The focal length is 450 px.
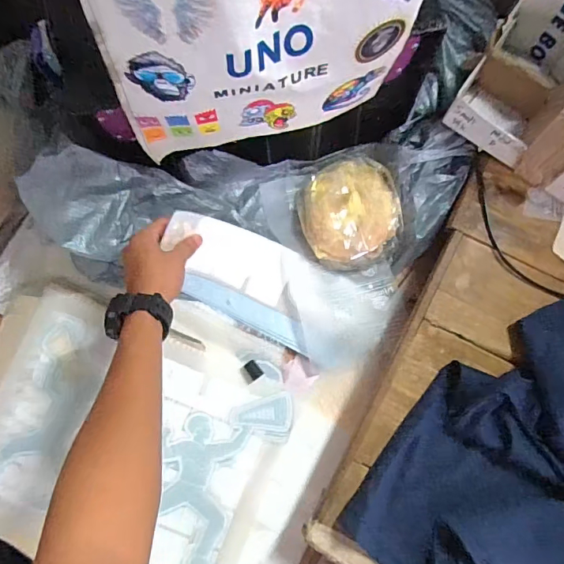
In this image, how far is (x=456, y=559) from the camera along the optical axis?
47.8 centimetres

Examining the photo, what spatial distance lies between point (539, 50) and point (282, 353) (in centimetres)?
54.1

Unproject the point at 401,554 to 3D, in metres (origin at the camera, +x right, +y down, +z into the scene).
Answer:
(0.131, 0.298, 0.487)

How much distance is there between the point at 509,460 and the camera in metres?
0.48

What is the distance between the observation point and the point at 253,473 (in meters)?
0.58

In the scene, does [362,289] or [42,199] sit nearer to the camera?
[42,199]

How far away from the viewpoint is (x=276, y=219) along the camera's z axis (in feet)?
2.14

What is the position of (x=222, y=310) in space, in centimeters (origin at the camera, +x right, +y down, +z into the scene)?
(-8.2, 4.0, 61.4)

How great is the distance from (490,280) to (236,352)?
0.34 m

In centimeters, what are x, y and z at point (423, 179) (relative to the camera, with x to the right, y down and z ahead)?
(18.5, -13.4, 58.5)

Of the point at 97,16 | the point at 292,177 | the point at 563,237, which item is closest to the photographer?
the point at 97,16

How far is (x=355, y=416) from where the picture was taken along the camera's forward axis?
0.59m

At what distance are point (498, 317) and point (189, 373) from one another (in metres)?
0.39

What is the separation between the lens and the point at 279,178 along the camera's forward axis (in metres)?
0.65

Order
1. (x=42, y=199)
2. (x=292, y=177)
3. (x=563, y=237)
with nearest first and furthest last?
(x=42, y=199) → (x=563, y=237) → (x=292, y=177)

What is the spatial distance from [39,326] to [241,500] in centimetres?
35.0

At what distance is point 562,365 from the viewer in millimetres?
497

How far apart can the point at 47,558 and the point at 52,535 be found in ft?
0.05

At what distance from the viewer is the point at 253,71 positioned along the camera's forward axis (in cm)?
39.9

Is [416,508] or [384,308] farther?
[384,308]

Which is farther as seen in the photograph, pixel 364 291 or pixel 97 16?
pixel 364 291

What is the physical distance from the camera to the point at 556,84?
61.7 cm

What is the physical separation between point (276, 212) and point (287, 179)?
0.05 m
